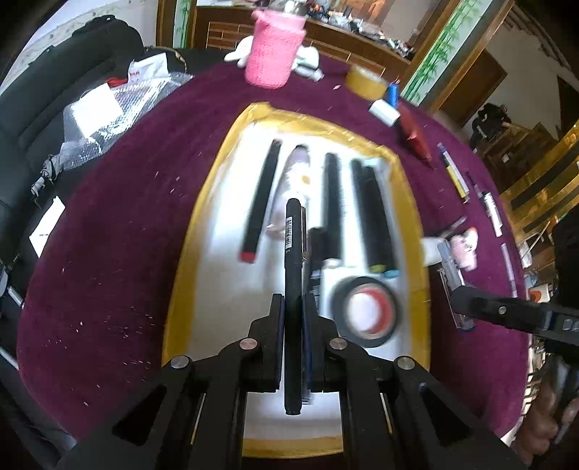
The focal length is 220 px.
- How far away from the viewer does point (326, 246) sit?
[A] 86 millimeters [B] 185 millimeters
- [B]
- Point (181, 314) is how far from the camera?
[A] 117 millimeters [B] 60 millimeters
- [A]
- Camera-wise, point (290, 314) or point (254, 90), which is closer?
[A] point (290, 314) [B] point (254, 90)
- [A]
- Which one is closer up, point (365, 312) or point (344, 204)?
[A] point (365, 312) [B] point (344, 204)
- [A]
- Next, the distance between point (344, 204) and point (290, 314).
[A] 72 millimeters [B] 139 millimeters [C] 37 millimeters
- [B]
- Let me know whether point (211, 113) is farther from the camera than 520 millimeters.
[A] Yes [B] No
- [B]
